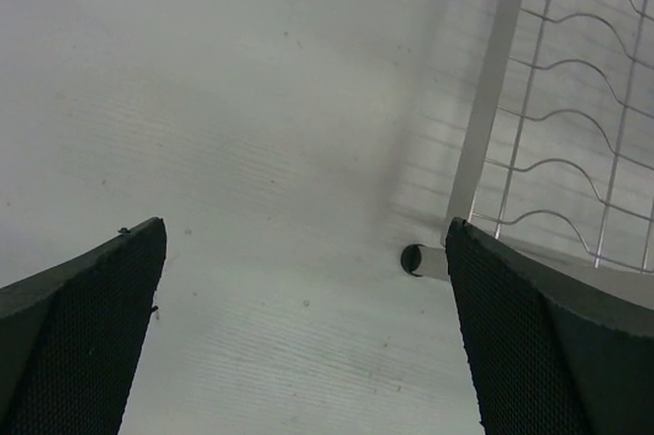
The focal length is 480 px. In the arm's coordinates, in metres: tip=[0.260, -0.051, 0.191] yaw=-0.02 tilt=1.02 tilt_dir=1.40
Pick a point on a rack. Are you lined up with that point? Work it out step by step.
Rack: pixel (586, 166)
Spot straight below the gripper: (248, 249)
Gap right in the picture ≈ 0.231 m
Gap up in the picture ≈ 0.057 m
Picture right, in the arm's axes = (cos(yaw), sin(yaw)) = (cos(-0.02), sin(-0.02)) = (1.000, -0.020)
Picture up, in the arm's axes = (-sin(yaw), cos(yaw)) = (0.020, 1.000)
Move = gap right × picture right + gap up × picture up = 0.231 × (1.000, -0.020) + 0.057 × (0.020, 1.000) = (0.232, 0.052) m
Target = tip + move = (0.260, -0.051) + (0.232, 0.052) = (0.492, 0.001) m
Length of the move = √(0.232² + 0.052²) = 0.238 m
Lined up (within 0.02 m)? 0.238 ≥ 0.02, so no
